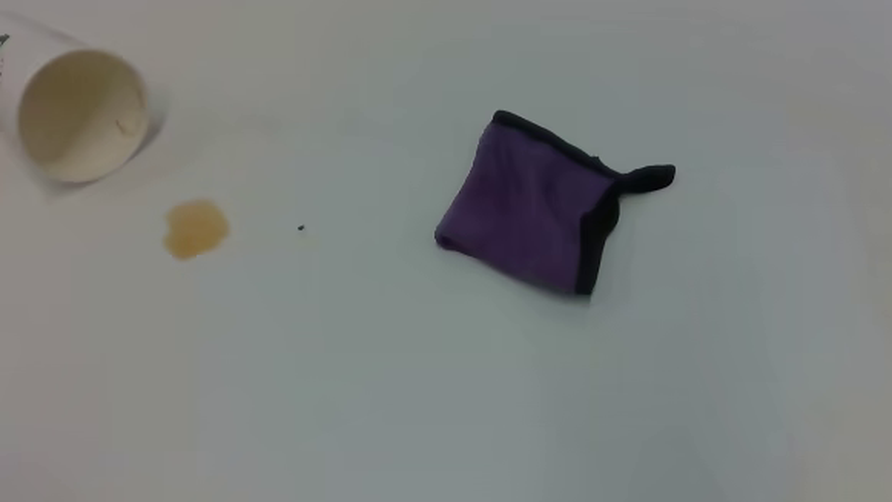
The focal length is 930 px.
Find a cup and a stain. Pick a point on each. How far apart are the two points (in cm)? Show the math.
Cup: at (72, 99), depth ≈ 57.3 cm
Stain: at (200, 224), depth ≈ 59.8 cm
Difference across the image ≈ 10.1 cm
Depth difference = 59.8 − 57.3 = 2.5 cm
Distance = √(difference across the image² + depth difference²) = √(10.1² + 2.5²) = 10.4 cm
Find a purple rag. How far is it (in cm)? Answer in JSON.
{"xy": [533, 212], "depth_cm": 59.6}
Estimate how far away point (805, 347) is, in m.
0.558
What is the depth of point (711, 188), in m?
0.619
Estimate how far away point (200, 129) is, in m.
0.638
